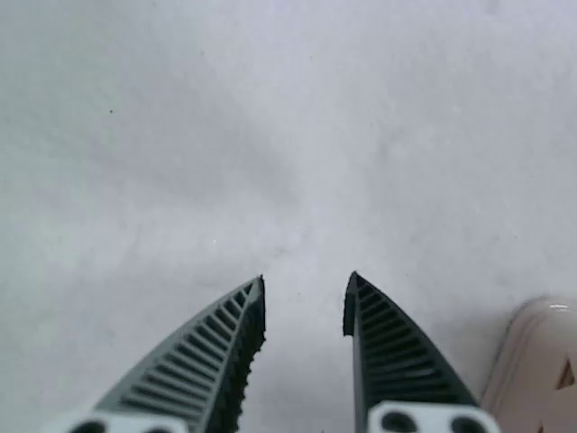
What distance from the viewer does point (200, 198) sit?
0.14 m

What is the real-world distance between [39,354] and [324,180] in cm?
12.3

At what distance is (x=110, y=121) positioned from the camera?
13.8 cm

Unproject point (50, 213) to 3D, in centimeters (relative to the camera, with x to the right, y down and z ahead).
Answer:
(-7.9, 0.1, 14.3)

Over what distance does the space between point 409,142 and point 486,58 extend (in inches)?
1.52

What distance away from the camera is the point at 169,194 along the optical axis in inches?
5.67

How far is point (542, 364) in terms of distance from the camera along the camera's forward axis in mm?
144

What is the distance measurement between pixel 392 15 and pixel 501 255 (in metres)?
0.10

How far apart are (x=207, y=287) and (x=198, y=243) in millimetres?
17

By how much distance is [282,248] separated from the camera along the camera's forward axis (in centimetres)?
15.1

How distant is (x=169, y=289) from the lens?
0.15 metres

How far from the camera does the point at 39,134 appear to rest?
0.450ft

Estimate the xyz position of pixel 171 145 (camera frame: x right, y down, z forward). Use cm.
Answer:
(-3.7, -2.3, 14.1)

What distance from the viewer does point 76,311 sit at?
15.0 cm

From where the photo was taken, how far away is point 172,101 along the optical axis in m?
0.14

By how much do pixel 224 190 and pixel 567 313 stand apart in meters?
0.14

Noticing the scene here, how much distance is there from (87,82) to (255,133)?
5.7 centimetres

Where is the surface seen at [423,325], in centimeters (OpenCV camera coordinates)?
(5.6, 4.4, 16.1)
